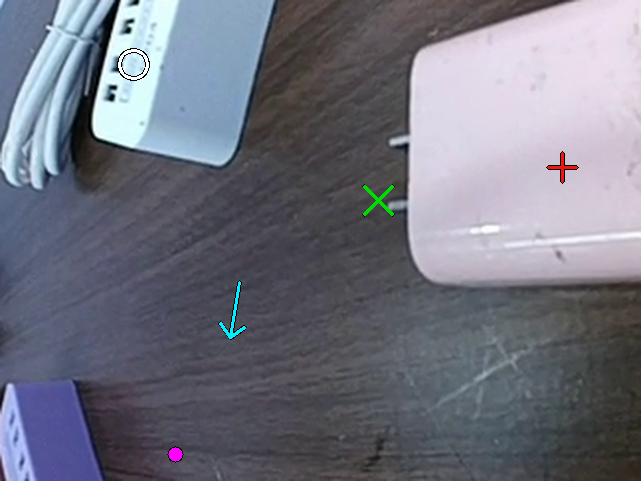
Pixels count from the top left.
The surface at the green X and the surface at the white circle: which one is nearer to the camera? the surface at the green X
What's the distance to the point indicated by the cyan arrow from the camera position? around 0.192 metres
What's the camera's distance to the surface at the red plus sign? around 0.084 metres
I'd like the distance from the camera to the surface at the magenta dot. around 0.214 metres
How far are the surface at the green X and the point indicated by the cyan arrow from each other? around 0.068 metres
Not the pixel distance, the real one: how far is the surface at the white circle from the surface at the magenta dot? around 0.125 metres
